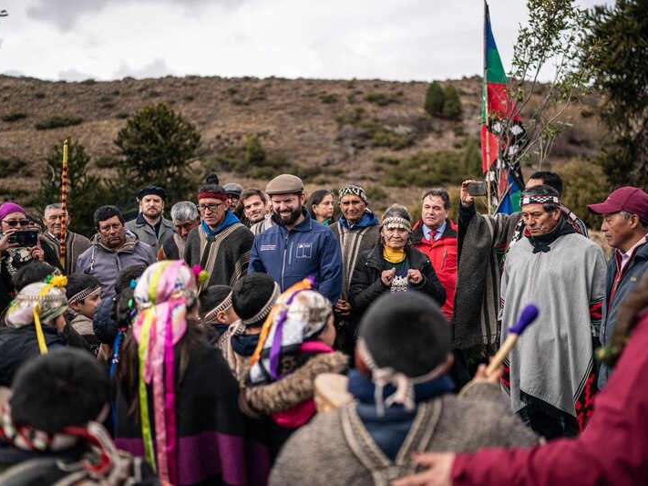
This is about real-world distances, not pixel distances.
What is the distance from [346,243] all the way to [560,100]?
3738 millimetres

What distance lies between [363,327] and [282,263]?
138 inches

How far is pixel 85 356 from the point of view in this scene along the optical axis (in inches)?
87.3

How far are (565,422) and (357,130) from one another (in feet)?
142

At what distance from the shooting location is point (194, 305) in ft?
10.7

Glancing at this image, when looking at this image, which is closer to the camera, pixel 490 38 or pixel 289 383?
pixel 289 383

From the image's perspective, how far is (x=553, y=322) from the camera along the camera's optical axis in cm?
480

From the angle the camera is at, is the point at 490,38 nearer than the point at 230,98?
Yes

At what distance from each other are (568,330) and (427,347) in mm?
3240

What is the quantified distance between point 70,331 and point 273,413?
1672 millimetres

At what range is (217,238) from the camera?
6171 millimetres

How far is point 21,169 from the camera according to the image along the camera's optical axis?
38.3 meters

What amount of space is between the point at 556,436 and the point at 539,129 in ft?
14.1

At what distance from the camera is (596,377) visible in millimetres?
4796

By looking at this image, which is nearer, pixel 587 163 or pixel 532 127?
pixel 532 127

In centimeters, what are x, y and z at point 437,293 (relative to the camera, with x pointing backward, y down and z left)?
(-576, 43, -99)

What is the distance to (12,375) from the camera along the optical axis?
3696mm

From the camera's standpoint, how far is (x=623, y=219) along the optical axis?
14.8 feet

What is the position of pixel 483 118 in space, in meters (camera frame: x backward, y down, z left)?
(-8.10, -1.51, -1.95)

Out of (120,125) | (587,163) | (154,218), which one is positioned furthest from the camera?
(120,125)

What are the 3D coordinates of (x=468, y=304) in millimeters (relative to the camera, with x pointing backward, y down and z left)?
(-5999, 552, -1302)

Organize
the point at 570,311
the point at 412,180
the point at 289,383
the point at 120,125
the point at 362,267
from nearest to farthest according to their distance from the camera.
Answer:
the point at 289,383, the point at 570,311, the point at 362,267, the point at 412,180, the point at 120,125

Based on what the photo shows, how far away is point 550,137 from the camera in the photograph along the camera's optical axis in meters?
8.21
